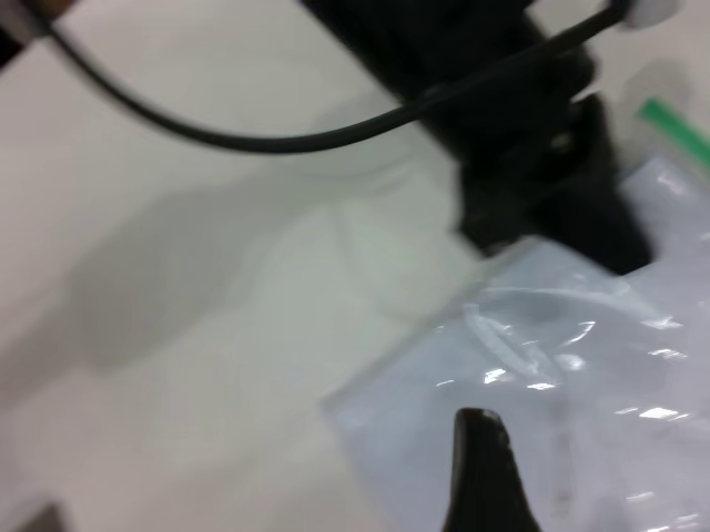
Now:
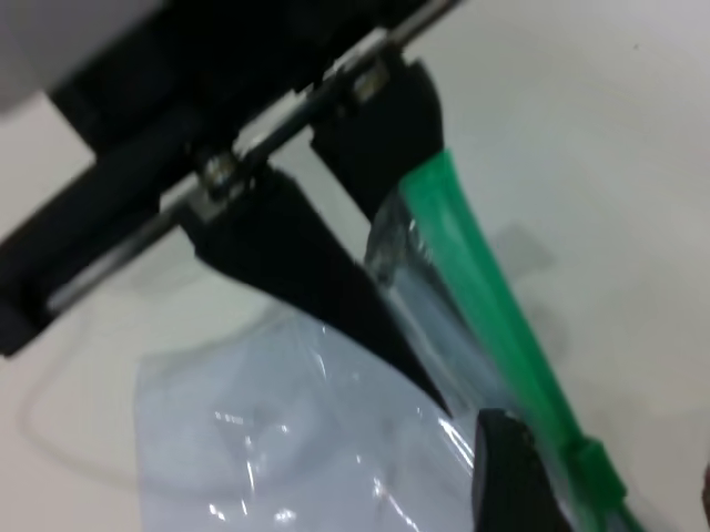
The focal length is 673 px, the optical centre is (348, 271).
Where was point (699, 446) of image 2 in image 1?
out of view
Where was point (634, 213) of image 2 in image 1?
out of view
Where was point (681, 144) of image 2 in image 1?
out of view
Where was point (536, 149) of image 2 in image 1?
[703, 86]
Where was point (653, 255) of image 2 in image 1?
out of view
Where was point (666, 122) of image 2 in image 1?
out of view
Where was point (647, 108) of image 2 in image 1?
out of view
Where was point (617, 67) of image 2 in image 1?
out of view
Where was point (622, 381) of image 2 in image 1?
out of view
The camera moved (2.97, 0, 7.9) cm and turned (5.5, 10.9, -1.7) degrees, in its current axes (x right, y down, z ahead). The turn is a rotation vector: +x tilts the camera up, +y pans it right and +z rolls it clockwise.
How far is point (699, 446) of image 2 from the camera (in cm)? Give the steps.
In image 1: out of view, so can't triangulate
Estimated depth ≈ 23.6 cm
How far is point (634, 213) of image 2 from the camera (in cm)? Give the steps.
In image 1: out of view, so can't triangulate
Estimated depth ≈ 28.1 cm
